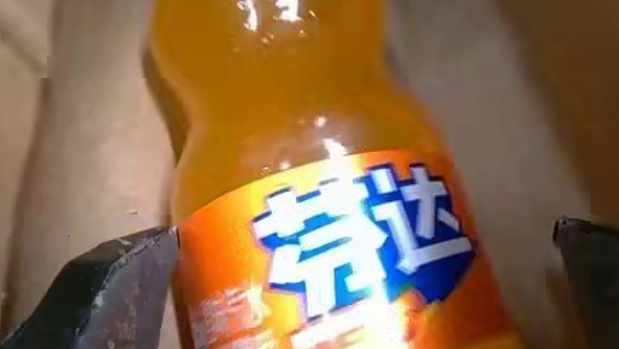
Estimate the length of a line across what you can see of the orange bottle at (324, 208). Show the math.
Real size ~ 5.2 cm
Endpoints: (181, 241), (456, 179)
Size in the image = sqrt((456 - 181)**2 + (241 - 179)**2) = 282 px
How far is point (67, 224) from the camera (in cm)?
11.8
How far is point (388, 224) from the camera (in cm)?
9.1
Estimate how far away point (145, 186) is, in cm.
13.0
